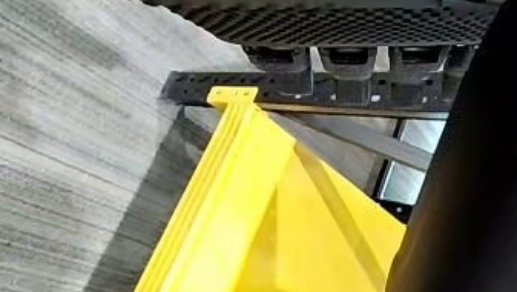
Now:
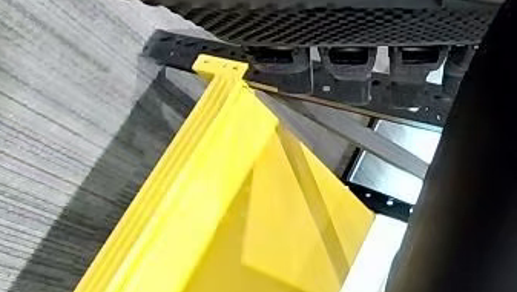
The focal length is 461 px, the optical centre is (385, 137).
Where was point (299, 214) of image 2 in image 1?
[330, 234]
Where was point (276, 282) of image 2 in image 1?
out of view
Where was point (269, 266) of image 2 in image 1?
[305, 290]
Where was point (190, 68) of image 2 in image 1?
[205, 102]
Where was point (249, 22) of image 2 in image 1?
on the gripper
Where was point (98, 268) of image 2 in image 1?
out of view
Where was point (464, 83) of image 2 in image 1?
on the gripper
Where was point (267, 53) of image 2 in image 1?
on the gripper
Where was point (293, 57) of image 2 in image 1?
on the gripper
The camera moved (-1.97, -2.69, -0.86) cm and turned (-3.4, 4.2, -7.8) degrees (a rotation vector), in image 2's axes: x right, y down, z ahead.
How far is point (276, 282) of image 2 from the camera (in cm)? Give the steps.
Same point in image 1: out of view, so can't triangulate
Estimated depth ~ 68.0 cm
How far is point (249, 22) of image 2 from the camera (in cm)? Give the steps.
Same point in image 1: it moves with the camera, so can't triangulate
Estimated depth ~ 9.7 cm
